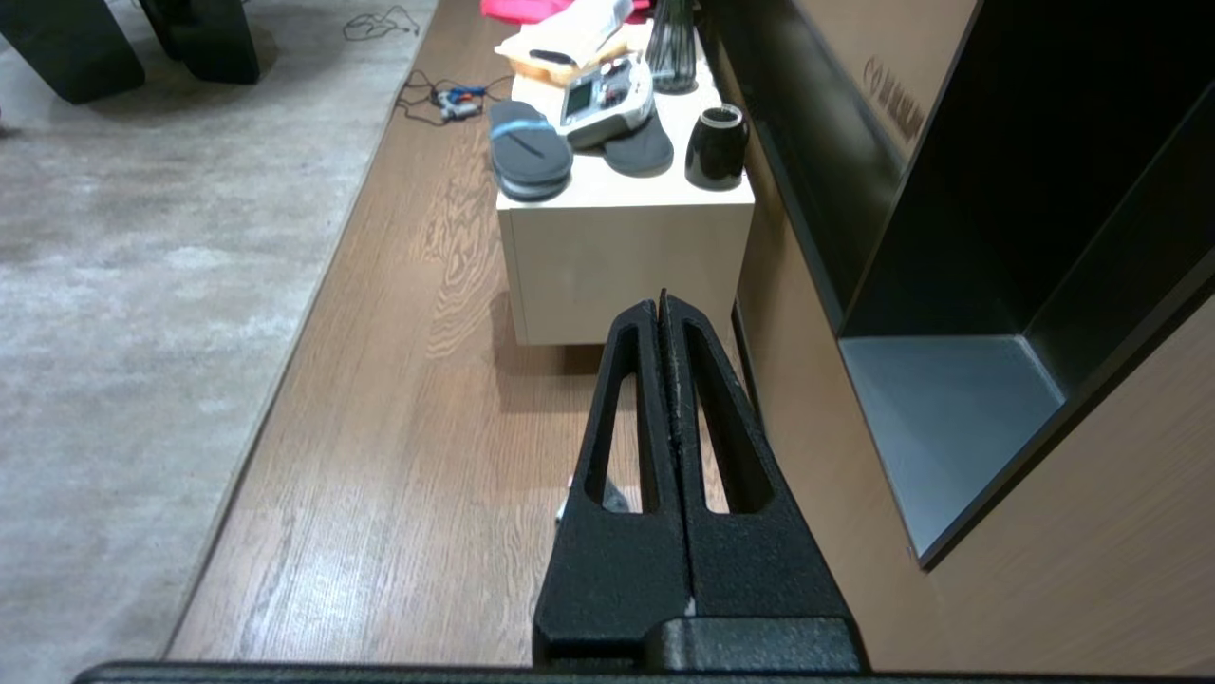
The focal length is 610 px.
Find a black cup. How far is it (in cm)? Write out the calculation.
Position in the image: (719, 134)
Edge pixels: (710, 188), (724, 104)
Apparent size = sqrt((724 - 710)^2 + (188 - 104)^2) = 85 px
Actual size: about 11.9 cm
Depth = focal length * actual size / apparent size = 610 * 11.9 / 85 = 85.4 cm
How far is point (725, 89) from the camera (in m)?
1.297
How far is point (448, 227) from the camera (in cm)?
150.5
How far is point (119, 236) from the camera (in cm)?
146.5
